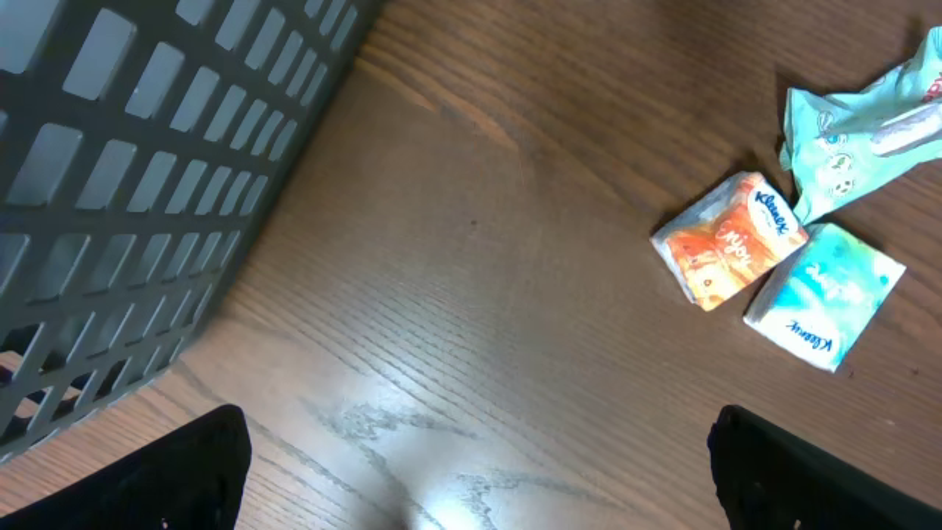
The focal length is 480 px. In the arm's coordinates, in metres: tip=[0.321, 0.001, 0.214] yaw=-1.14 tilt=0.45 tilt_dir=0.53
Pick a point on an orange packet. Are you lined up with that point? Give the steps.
Orange packet: pixel (738, 233)
Going straight down, the gripper lands at: (487, 316)
Error right in the picture ~ 0.144 m
Error up in the picture ~ 0.054 m
Picture right, in the arm's axes = (cos(yaw), sin(yaw)) = (cos(-1.14), sin(-1.14)) = (0.418, -0.909)
Picture up, in the arm's axes = (-sin(yaw), cos(yaw)) = (0.909, 0.418)
Move = error right * picture right + error up * picture up = 0.144 * (0.418, -0.909) + 0.054 * (0.909, 0.418) = (0.109, -0.108) m
Goal = tip + move = (0.321, 0.001) + (0.109, -0.108) = (0.430, -0.107) m
Length of the move = sqrt(0.109**2 + (-0.108)**2) = 0.153 m
Lined up (within 0.02 m)? 0.153 >= 0.02, so no
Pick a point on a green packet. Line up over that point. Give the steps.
Green packet: pixel (861, 134)
Going straight down, the gripper lands at: (487, 316)
Error right in the picture ~ 0.207 m
Error up in the picture ~ 0.108 m
Picture right, in the arm's axes = (cos(yaw), sin(yaw)) = (cos(-1.14), sin(-1.14)) = (0.418, -0.909)
Picture up, in the arm's axes = (-sin(yaw), cos(yaw)) = (0.909, 0.418)
Move = error right * picture right + error up * picture up = 0.207 * (0.418, -0.909) + 0.108 * (0.909, 0.418) = (0.185, -0.143) m
Goal = tip + move = (0.321, 0.001) + (0.185, -0.143) = (0.506, -0.142) m
Length of the move = sqrt(0.185**2 + (-0.143)**2) = 0.234 m
Already lined up (within 0.02 m)? 0.234 >= 0.02, so no
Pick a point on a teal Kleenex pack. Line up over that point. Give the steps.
Teal Kleenex pack: pixel (822, 295)
Going straight down, the gripper lands at: (487, 316)
Error right in the picture ~ 0.194 m
Error up in the picture ~ 0.019 m
Picture right, in the arm's axes = (cos(yaw), sin(yaw)) = (cos(-1.14), sin(-1.14)) = (0.418, -0.909)
Picture up, in the arm's axes = (-sin(yaw), cos(yaw)) = (0.909, 0.418)
Move = error right * picture right + error up * picture up = 0.194 * (0.418, -0.909) + 0.019 * (0.909, 0.418) = (0.098, -0.168) m
Goal = tip + move = (0.321, 0.001) + (0.098, -0.168) = (0.419, -0.167) m
Length of the move = sqrt(0.098**2 + (-0.168)**2) = 0.194 m
Already lined up (within 0.02 m)? 0.194 >= 0.02, so no
